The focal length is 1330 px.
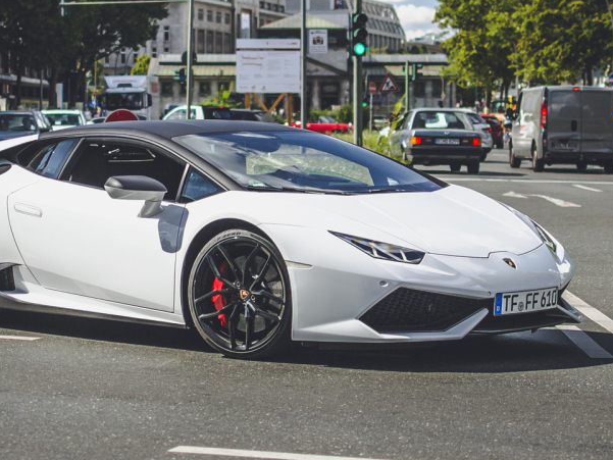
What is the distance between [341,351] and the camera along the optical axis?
7036mm

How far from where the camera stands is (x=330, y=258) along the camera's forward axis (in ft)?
21.1

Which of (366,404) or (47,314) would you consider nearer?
(366,404)

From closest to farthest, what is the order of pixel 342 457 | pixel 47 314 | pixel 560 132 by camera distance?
pixel 342 457, pixel 47 314, pixel 560 132

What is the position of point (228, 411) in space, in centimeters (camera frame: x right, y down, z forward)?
(-32, 76, 559)

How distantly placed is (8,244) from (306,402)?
2623mm

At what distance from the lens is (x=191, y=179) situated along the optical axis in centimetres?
718

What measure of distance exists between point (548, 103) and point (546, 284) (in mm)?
27501

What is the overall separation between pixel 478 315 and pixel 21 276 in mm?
2727

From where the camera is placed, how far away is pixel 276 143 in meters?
7.66

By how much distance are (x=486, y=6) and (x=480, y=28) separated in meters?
1.21

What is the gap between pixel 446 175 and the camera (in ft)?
105

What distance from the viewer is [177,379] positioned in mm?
6281

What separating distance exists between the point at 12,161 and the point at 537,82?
66.1 meters

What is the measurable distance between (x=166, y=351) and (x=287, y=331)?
828 millimetres

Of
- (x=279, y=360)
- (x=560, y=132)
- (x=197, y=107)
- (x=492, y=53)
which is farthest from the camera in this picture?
(x=492, y=53)

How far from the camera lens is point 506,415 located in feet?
18.2

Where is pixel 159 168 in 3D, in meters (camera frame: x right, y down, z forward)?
(-0.82, -0.34, 7.38)

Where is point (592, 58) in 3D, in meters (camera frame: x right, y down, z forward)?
(14.65, -8.83, 69.46)

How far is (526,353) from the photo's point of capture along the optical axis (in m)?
7.13

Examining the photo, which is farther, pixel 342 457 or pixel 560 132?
pixel 560 132

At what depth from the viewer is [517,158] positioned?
119 ft

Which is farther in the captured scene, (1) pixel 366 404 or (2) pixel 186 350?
(2) pixel 186 350
